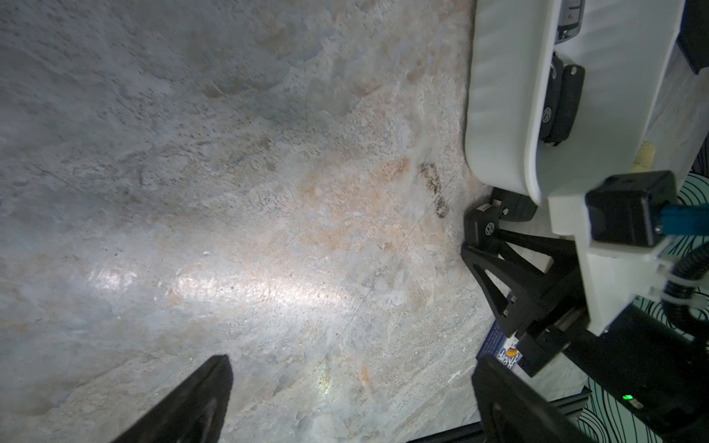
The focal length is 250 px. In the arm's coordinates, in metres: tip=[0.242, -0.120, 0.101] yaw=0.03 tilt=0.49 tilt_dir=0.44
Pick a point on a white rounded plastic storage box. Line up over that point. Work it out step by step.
White rounded plastic storage box: at (621, 47)
Spot straight below the gripper: (292, 265)
Offset right in the picture ≈ 0.284 m
Offset up in the picture ≈ 0.153 m
Picture right, in the arm's axes = (cos(yaw), sin(yaw)) = (cos(0.03), sin(0.03)) = (1.000, 0.030)
Picture up, in the arm's axes = (-sin(yaw), cos(yaw)) = (-0.030, 1.000)
Move = offset right × picture right + offset up × picture up = 0.284 × (1.000, 0.030) + 0.153 × (-0.030, 1.000) = (0.279, 0.162) m
Goal = tip + move = (0.242, -0.120) + (0.279, 0.162) = (0.521, 0.042) m
Length of the move = √(0.279² + 0.162²) = 0.323 m
Lined up already (within 0.02 m)? 0.323 ≥ 0.02, so no
